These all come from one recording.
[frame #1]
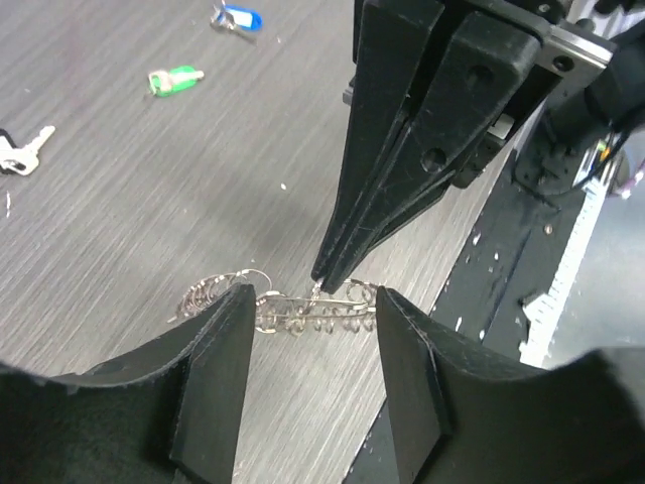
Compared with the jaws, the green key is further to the left in the image.
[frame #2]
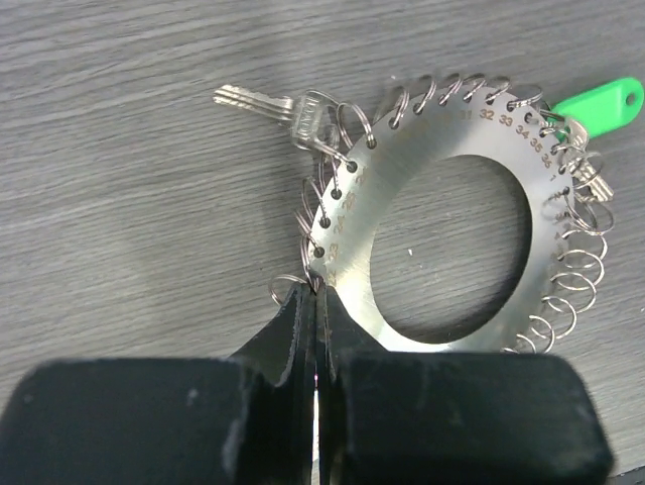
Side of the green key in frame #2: right.
